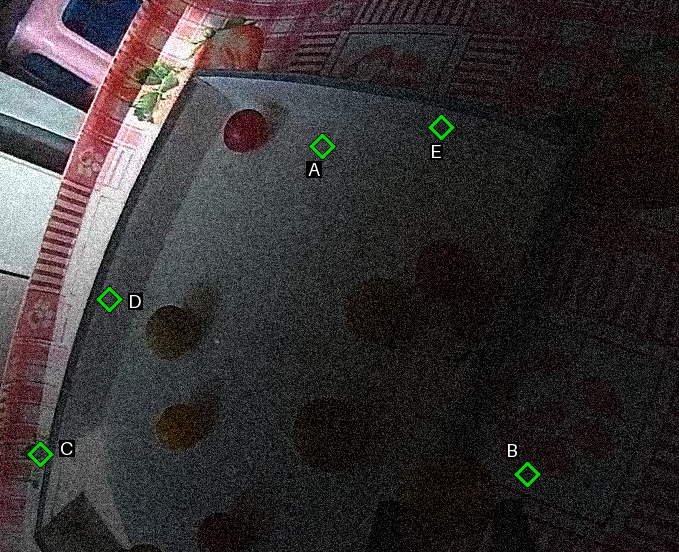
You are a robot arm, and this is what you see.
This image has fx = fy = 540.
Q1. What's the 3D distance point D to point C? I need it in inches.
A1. 5 inches.

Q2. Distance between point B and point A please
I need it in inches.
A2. 7 inches.

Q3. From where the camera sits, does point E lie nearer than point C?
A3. Yes.

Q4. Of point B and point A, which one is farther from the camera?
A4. Point A.

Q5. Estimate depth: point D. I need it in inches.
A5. 11 inches.

